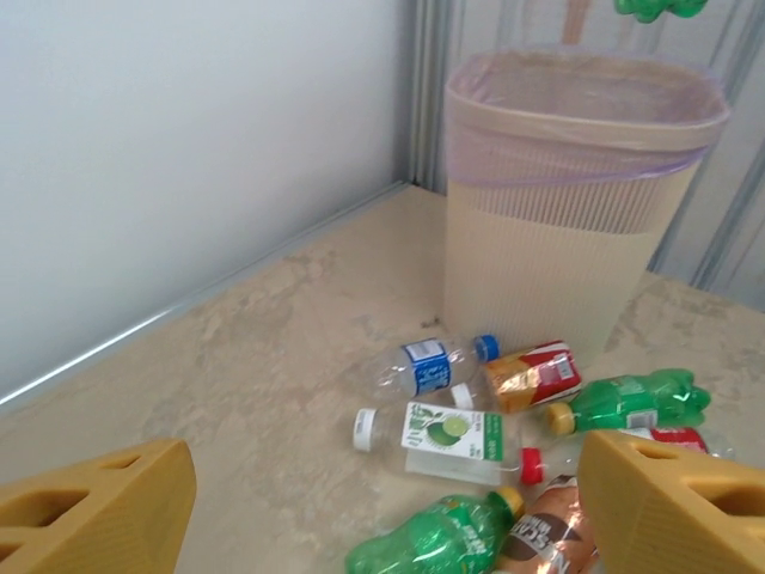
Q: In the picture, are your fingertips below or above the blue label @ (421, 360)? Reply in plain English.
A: The fingertips appear below the blue label @ (421, 360) in the picture.
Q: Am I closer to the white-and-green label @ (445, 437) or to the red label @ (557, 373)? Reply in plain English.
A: The white-and-green label, it's closer.
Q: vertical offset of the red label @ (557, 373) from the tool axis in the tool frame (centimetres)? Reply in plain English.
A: In the gripper frame, the vertical correction needed to align with the red label @ (557, 373) is 21.6 cm down.
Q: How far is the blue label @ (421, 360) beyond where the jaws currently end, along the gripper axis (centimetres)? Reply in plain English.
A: Approx. 33.9 cm.
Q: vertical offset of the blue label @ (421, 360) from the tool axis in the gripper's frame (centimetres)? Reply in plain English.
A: The TCP, moving up or down in the gripper's frame to center on the blue label @ (421, 360), needs to go 21.7 cm down.
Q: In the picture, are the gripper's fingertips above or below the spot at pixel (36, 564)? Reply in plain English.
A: The gripper's fingertips appear above the spot at pixel (36, 564) in the picture.
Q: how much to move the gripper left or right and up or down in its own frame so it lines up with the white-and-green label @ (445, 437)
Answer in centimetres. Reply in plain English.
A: Move the gripper 6.0 cm right and 24.8 cm down.
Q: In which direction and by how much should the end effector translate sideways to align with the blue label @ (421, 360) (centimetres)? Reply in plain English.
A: Close to 4.3 cm right.
